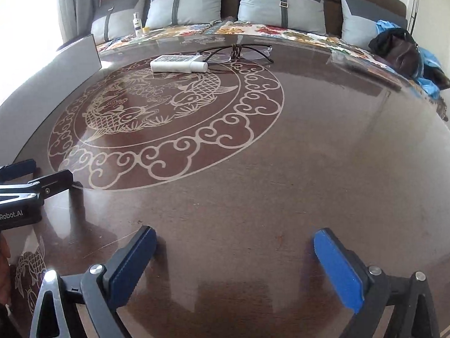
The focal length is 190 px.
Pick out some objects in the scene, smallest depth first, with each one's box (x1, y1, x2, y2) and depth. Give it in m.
white plastic tube: [150, 60, 208, 73], 0.247 m
black eyeglasses: [197, 44, 274, 63], 0.282 m
white bottle: [133, 12, 143, 38], 0.763 m
floral bedspread: [97, 20, 447, 120], 0.797 m

